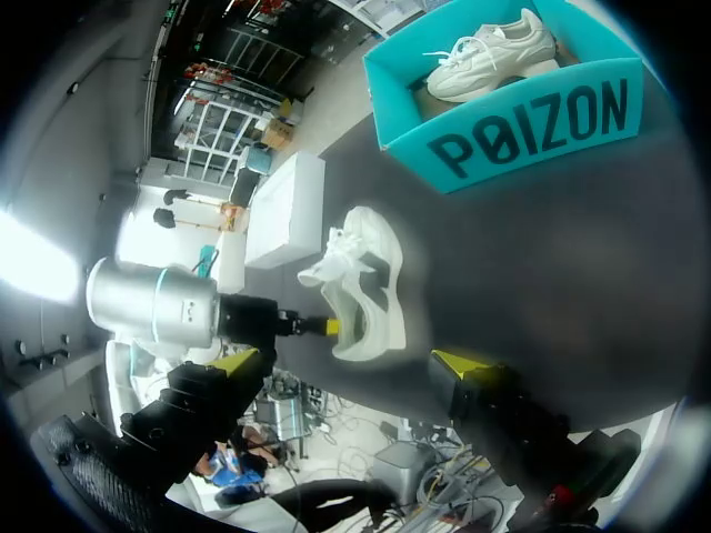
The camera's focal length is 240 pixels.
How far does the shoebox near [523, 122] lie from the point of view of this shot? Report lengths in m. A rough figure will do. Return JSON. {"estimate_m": 0.17}
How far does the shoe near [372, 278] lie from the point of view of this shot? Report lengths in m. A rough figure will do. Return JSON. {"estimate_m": 0.39}
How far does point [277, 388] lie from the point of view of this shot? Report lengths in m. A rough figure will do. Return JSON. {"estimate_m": 2.14}
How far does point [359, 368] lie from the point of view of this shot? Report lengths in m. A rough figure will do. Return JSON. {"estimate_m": 0.46}
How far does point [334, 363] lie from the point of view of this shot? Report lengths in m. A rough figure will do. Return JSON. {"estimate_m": 0.52}
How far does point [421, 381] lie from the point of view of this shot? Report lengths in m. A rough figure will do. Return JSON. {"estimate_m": 0.35}
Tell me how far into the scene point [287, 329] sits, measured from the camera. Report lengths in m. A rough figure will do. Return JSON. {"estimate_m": 0.30}
